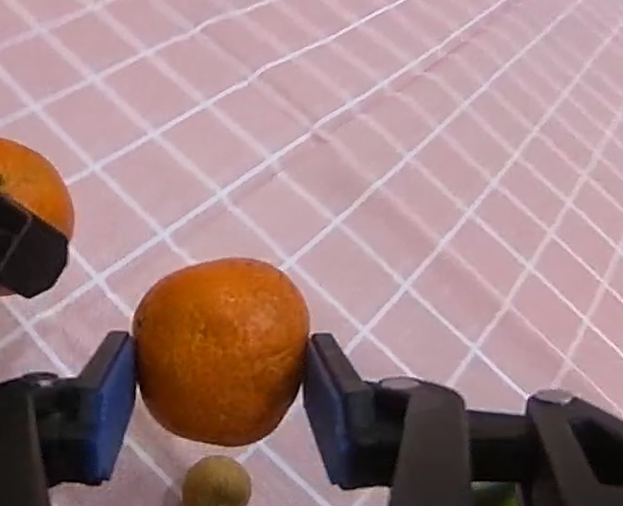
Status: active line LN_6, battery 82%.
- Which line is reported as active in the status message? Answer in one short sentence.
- The active line is LN_6.
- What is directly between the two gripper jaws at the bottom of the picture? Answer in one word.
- Orange
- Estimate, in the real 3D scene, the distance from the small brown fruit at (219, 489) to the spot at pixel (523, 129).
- 32.9 centimeters
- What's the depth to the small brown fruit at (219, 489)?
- 22.9 centimeters
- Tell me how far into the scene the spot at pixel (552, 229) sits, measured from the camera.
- 41.1 centimeters
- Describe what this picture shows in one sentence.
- A black and blue gripper holds an orange fruit above a pink cloth with white grid lines, with another orange fruit at the left edge and a small brownish round object below.
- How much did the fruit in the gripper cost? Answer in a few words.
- Can't tell from the photo.
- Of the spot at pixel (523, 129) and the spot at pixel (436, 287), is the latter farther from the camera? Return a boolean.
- False
